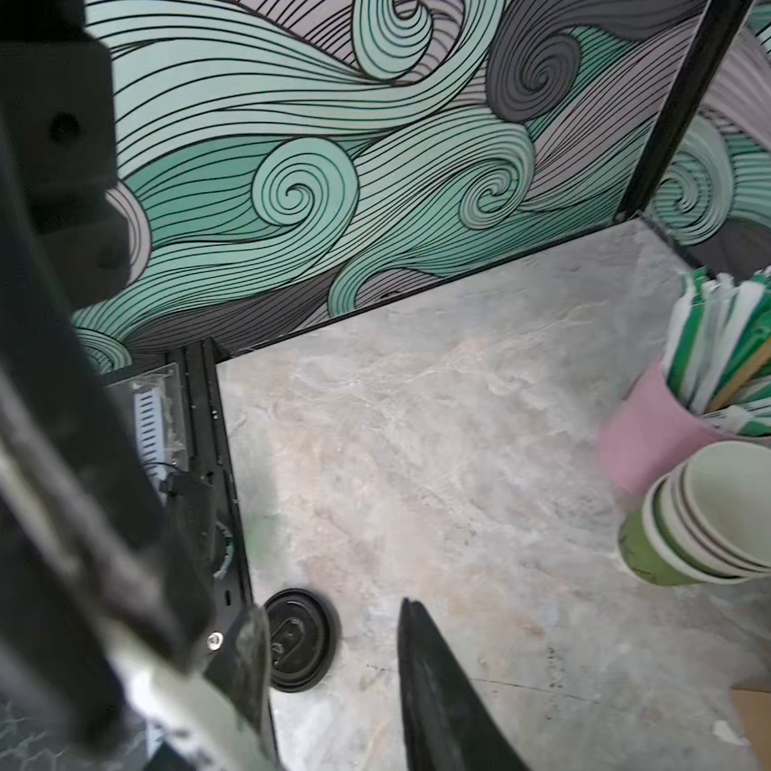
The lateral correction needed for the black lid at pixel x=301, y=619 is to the left.
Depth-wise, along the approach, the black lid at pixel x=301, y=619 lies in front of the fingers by 24.7 cm.
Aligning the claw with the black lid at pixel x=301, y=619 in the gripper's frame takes 2.6 cm to the left and 33.4 cm down.
